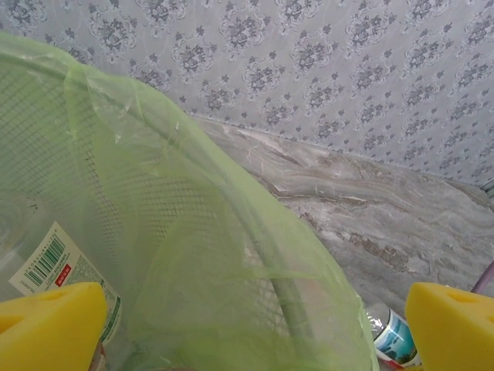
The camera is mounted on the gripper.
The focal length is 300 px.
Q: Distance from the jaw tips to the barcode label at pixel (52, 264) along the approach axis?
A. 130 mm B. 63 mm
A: B
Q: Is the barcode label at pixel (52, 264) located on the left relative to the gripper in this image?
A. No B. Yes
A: B
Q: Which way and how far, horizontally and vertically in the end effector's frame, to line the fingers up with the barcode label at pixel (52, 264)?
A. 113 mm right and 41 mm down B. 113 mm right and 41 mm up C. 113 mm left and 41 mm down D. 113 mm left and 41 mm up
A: C
